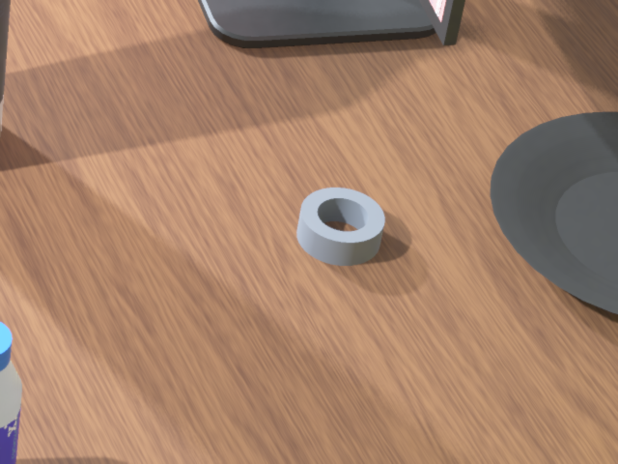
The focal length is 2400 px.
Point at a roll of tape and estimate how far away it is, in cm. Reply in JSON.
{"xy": [336, 241], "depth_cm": 146.1}
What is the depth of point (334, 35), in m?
1.644
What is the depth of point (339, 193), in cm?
149.6
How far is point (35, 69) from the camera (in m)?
1.582
